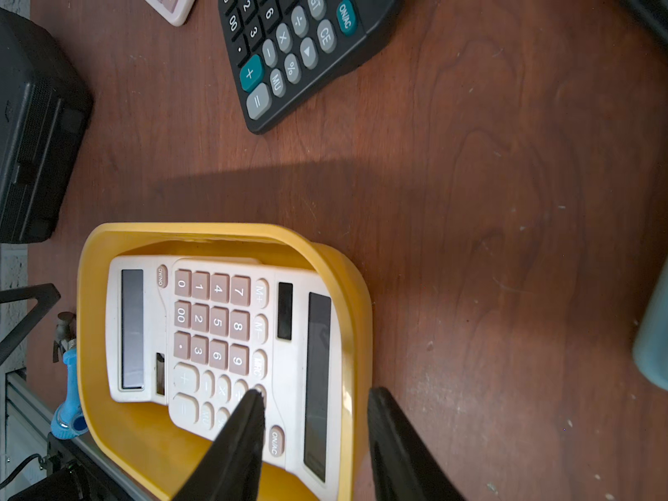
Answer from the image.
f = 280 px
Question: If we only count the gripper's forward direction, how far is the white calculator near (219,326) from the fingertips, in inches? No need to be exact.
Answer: 3 in.

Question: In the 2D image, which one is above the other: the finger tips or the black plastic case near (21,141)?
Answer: In the 2D image, the black plastic case near (21,141) is above the finger tips.

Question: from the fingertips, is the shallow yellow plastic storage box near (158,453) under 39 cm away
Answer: Yes

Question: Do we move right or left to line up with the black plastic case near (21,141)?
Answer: left

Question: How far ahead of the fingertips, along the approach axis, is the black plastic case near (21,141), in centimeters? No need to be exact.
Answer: Roughly 27 cm.

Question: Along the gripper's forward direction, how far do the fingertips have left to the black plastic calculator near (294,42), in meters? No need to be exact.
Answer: Roughly 0.15 m ahead of the tips.

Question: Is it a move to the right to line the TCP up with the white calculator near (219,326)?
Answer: No

